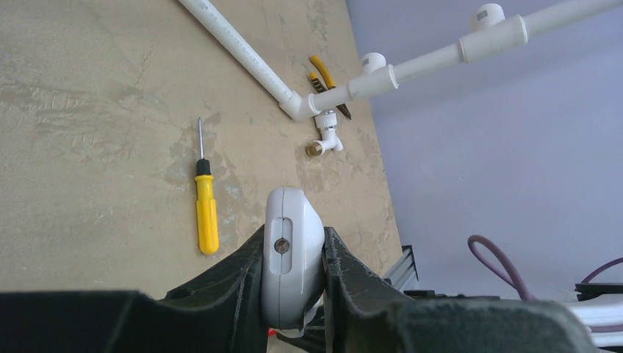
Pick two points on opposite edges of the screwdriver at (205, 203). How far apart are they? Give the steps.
Real size ≈ 14.9 cm
Opposite edges: (200, 118), (209, 253)
Apparent size = √((209 - 200)² + (253 - 118)²) = 135 px
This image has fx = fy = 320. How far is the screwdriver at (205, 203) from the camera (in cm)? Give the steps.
Distance = focal length · real size / apparent size = 320 · 14.9 / 135 = 35.3 cm
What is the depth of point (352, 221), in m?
0.62
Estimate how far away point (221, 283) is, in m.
0.08
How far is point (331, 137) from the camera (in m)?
0.57
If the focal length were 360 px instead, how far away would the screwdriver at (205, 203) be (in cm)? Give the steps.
Distance = focal length · real size / apparent size = 360 · 14.9 / 135 = 39.7 cm
